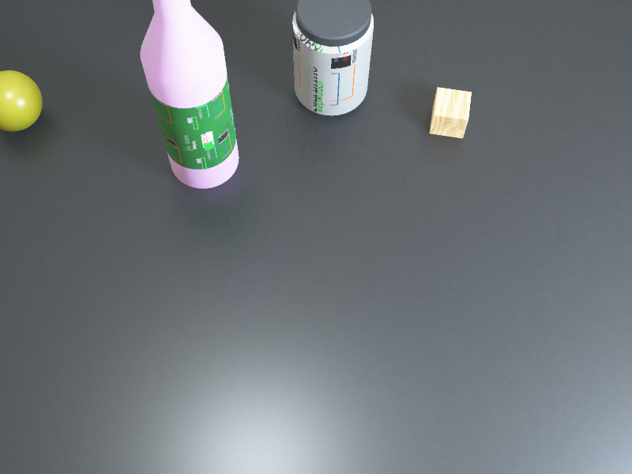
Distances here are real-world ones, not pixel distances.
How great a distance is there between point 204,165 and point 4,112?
22.6cm

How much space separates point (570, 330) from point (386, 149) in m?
0.28

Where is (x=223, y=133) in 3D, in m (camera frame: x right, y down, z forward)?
(-0.093, -0.104, 0.840)

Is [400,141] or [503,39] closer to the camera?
[400,141]

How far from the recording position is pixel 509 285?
33.84 inches

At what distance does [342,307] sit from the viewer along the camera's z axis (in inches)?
33.35

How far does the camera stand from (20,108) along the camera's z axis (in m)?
0.89

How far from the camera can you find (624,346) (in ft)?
2.73

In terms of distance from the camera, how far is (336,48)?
847 mm

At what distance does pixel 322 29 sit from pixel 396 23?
0.679 ft

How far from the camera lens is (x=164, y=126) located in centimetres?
81.9

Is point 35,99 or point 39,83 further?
point 39,83

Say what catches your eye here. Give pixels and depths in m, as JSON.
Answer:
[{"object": "jar", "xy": [332, 54], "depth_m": 0.849}]

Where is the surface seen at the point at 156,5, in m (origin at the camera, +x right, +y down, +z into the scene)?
(-0.133, -0.193, 0.691)

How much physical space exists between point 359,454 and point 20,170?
48.0 cm

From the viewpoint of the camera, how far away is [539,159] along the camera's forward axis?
928 millimetres

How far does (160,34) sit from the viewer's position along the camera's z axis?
0.71m

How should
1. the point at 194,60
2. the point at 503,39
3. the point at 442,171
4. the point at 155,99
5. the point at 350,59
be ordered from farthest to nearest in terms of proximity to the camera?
the point at 503,39 > the point at 442,171 > the point at 350,59 > the point at 155,99 > the point at 194,60
